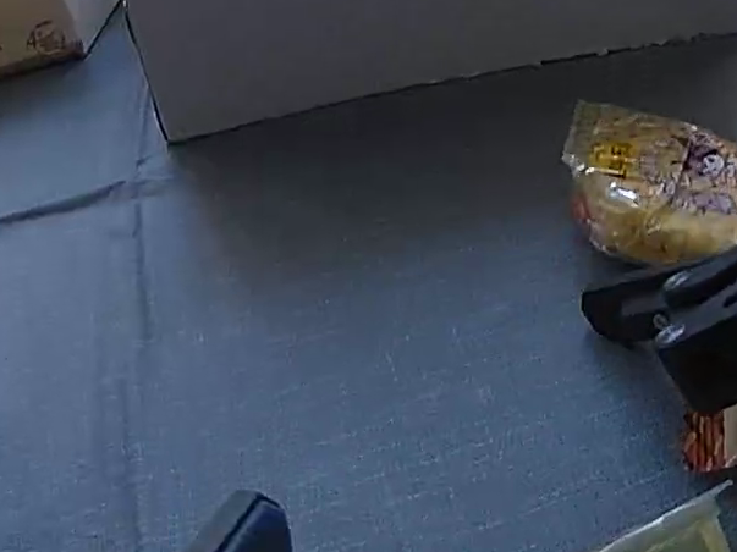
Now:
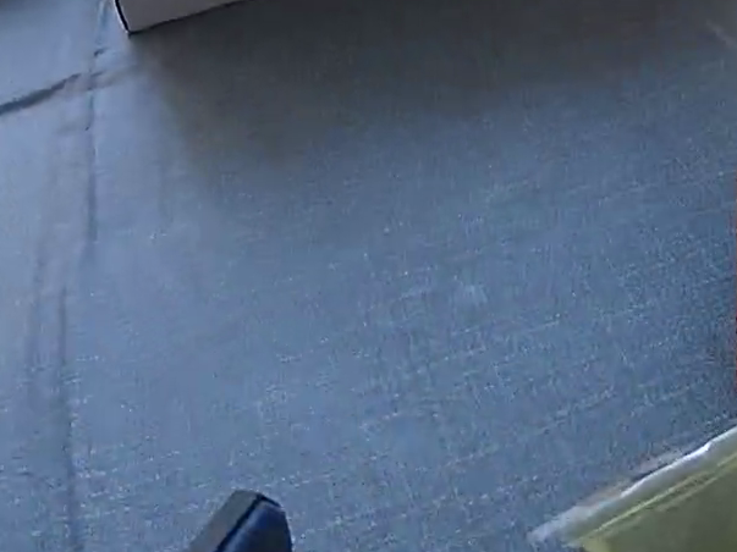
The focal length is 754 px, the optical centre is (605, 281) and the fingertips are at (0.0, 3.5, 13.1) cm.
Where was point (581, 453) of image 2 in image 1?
[571, 525]
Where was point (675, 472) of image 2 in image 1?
[641, 537]
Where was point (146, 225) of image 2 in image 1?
[194, 327]
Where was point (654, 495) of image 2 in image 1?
out of view
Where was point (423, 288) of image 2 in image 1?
[439, 390]
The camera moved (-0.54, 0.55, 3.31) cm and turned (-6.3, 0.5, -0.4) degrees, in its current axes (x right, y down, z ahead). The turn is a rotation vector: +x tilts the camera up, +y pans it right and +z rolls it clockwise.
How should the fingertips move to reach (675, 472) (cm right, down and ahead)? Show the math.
In image 1: (641, 537)
Lens distortion: small
Corrected for the turn = (641, 537) rotated by (6.3, -0.5, 0.4) degrees = (632, 448)
Disparity in x = 632 - 675 = -43 px
Pixels from centre = 632 - 605 = 27 px
Depth = (focal length * move right - pixels from centre * move ahead) / disparity = (754 * (-0.54) - 27 * 3.31) / (-43) = (-407.16 - 89.37) / (-43) = -496.53 / (-43) = 11.5 cm
Right of the camera = (x - centre x) * depth / focal length = (675 - 605) * 11.5 / 754 = 1.1 cm
Down from the camera = (y - centre y) * depth / focal length = (472 - 281) * 11.5 / 754 = 2.9 cm
From the fingertips = (right, down, depth) - fingertips = (1.1, 2.9, 11.5) - (0.0, 3.5, 13.1) = (1.1, -0.6, -1.6) cm
Between the fingers? yes
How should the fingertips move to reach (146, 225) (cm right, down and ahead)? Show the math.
In image 1: (194, 327)
Lens distortion: too large to triangulate
Depth by eye ≈ 17.7 cm
Right of the camera ≈ -12.5 cm
Down from the camera ≈ -1.5 cm
From the fingertips = (right, down, depth) - fingertips = (-12.5, -1.5, 17.7) - (0.0, 3.5, 13.1) = (-12.5, -5.0, 4.6) cm
Between the fingers? no
